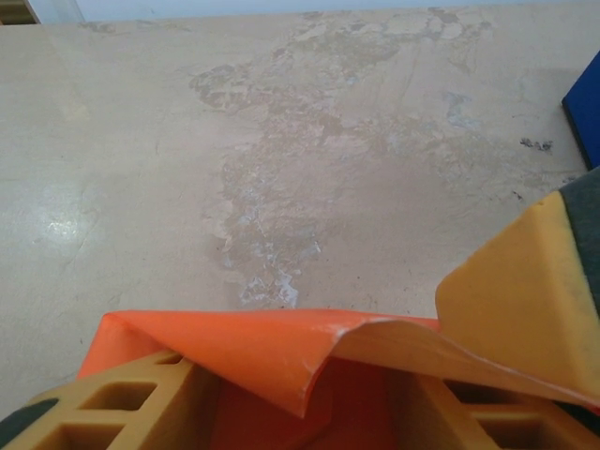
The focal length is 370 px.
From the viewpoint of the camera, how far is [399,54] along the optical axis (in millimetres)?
432

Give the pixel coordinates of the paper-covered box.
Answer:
(253, 347)

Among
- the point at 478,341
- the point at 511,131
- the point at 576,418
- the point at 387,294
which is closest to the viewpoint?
the point at 576,418

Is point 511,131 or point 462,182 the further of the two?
point 511,131

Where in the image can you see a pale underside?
[451,351]

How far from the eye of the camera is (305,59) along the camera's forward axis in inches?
16.81

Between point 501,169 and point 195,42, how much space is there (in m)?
0.375

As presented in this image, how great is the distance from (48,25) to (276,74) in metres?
0.321

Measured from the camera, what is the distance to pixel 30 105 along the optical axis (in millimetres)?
383

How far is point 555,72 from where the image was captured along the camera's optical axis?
41.4 centimetres

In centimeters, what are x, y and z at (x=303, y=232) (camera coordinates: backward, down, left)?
(-29.3, 0.8, -0.6)

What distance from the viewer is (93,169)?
33.2 centimetres

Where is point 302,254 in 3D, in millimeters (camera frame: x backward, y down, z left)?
(-282, 25, -5)

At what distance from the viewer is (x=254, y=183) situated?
0.322 m

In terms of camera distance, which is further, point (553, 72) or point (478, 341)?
point (553, 72)

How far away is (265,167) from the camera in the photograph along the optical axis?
33.3cm

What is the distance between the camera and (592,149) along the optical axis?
0.328m

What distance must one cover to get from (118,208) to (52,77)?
22.3 cm

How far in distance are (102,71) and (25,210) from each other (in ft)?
0.642
